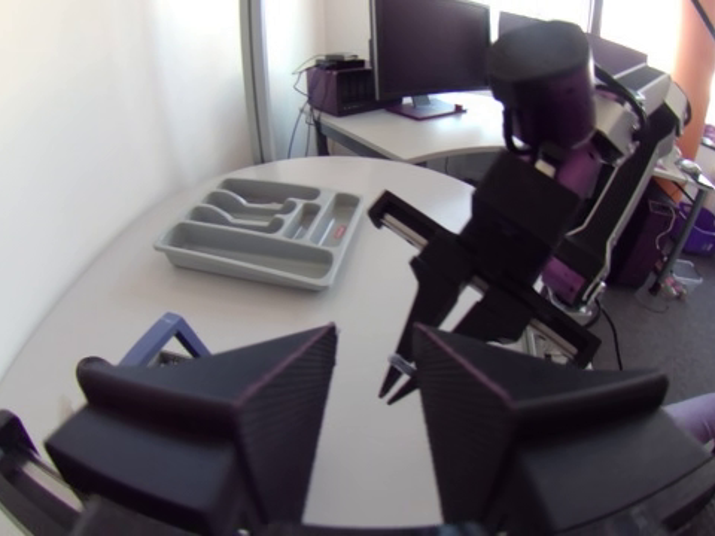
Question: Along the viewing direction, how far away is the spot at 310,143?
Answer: Looks like 62.9 inches.

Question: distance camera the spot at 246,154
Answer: That's 49.1 inches.

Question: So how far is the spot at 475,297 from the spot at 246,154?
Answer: About 42.7 inches.

